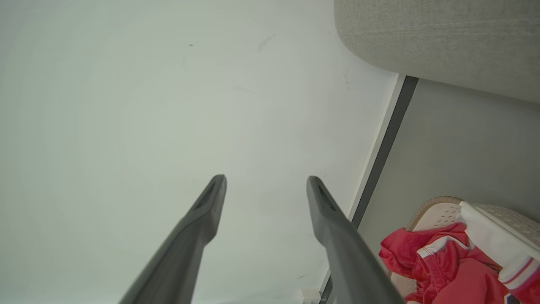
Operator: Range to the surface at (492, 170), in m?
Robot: Roughly 0.380 meters from the viewpoint.
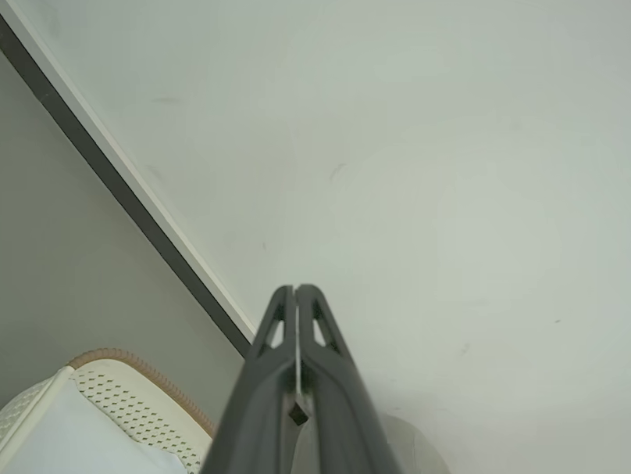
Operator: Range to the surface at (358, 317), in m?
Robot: Roughly 0.742 meters from the viewpoint.
